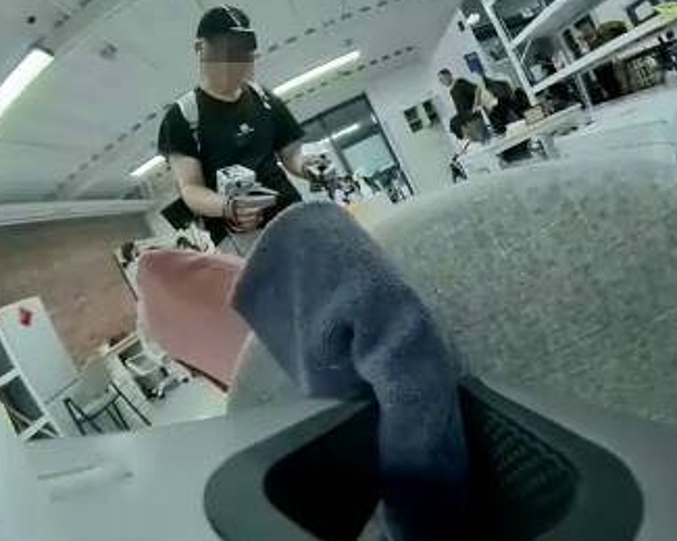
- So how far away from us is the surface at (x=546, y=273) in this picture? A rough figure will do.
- About 0.09 m.
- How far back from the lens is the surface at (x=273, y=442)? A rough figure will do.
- About 0.08 m.
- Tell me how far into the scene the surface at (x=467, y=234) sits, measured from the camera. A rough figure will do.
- About 0.11 m.
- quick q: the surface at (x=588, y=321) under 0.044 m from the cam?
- No.
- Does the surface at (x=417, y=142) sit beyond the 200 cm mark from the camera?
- Yes.
